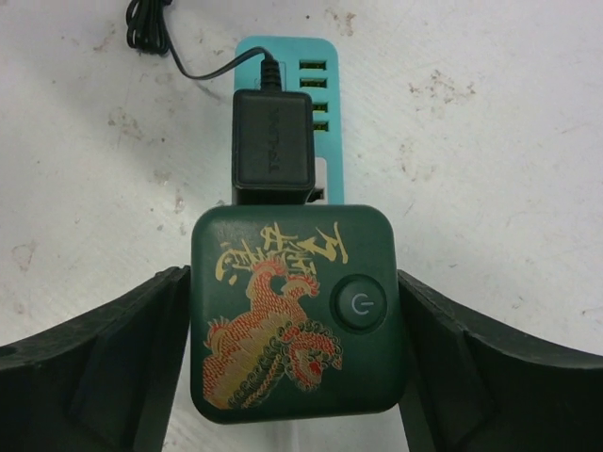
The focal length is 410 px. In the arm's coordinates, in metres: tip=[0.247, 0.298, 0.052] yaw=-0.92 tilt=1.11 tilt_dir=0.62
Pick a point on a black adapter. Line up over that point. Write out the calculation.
Black adapter: pixel (273, 122)
Spot straight below the gripper: (283, 275)
Gap right in the picture ≈ -0.006 m
Gap up in the picture ≈ 0.042 m
Picture right, in the arm's axes = (cos(yaw), sin(yaw)) = (cos(-0.92), sin(-0.92)) = (0.606, -0.796)
Picture up, in the arm's axes = (-sin(yaw), cos(yaw)) = (0.796, 0.606)
Move = gap right · picture right + gap up · picture up = -0.006 · (0.606, -0.796) + 0.042 · (0.796, 0.606) = (0.030, 0.030) m
New position = tip + move = (0.247, 0.298) + (0.030, 0.030) = (0.277, 0.328) m
Distance to move = √(0.030² + 0.030²) = 0.042 m
Lined up before the move (within 0.02 m)? 0.042 ≥ 0.02, so no
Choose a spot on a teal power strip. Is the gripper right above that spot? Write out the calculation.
Teal power strip: pixel (307, 56)
Spot straight below the gripper: (283, 275)
Gap right in the picture ≈ 0.011 m
Gap up in the picture ≈ 0.107 m
Picture right, in the arm's axes = (cos(yaw), sin(yaw)) = (cos(-0.92), sin(-0.92)) = (0.606, -0.796)
Picture up, in the arm's axes = (-sin(yaw), cos(yaw)) = (0.796, 0.606)
Move = gap right · picture right + gap up · picture up = 0.011 · (0.606, -0.796) + 0.107 · (0.796, 0.606) = (0.092, 0.056) m
New position = tip + move = (0.247, 0.298) + (0.092, 0.056) = (0.339, 0.354) m
Distance to move = √(0.092² + 0.056²) = 0.108 m
Lined up (within 0.02 m)? 0.108 ≥ 0.02, so no
